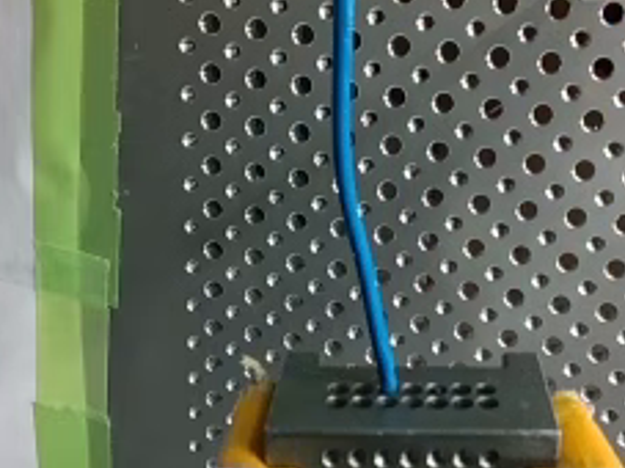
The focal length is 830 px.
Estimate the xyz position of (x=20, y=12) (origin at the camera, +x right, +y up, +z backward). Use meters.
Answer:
(-0.125, 0.095, -0.383)

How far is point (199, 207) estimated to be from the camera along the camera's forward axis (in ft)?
1.258

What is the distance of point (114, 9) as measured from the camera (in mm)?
366

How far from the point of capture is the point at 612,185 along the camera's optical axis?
1.063ft

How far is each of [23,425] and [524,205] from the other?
29.4cm

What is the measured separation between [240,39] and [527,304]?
163 millimetres

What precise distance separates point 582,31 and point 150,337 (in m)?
0.244

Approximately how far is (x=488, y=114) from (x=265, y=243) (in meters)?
0.115

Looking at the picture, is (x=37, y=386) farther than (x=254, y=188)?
Yes

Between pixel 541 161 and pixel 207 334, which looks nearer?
pixel 541 161

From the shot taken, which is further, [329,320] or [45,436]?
[45,436]

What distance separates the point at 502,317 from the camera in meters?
0.355

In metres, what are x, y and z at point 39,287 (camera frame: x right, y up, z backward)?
(-0.133, -0.027, -0.426)

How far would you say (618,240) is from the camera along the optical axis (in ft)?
1.082

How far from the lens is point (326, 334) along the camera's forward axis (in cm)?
38.4

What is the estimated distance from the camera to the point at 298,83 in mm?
354

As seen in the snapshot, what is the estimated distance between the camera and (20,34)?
386 mm
